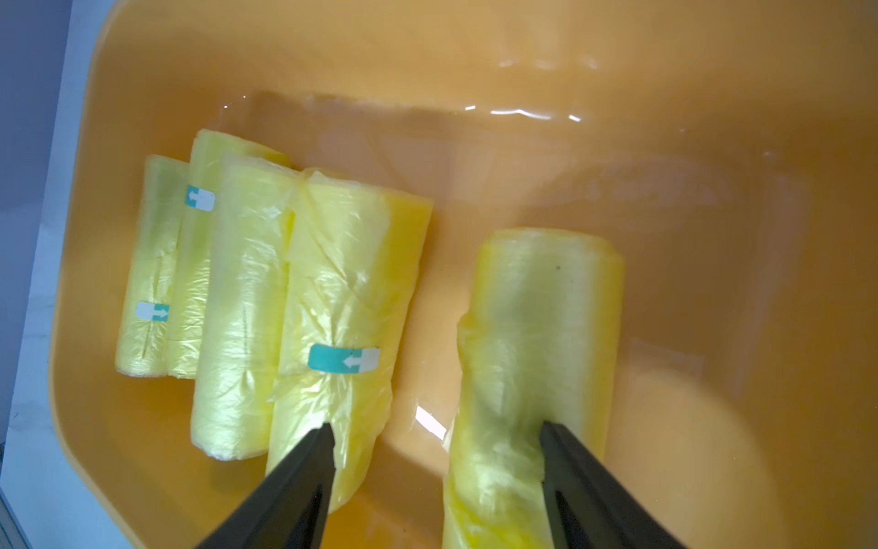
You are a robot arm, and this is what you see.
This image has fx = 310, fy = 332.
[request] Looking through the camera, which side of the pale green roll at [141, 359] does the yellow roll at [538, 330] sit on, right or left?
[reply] right
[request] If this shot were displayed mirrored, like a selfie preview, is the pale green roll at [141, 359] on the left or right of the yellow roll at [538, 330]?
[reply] right
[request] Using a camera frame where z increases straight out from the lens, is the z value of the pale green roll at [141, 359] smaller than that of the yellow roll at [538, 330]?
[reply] no
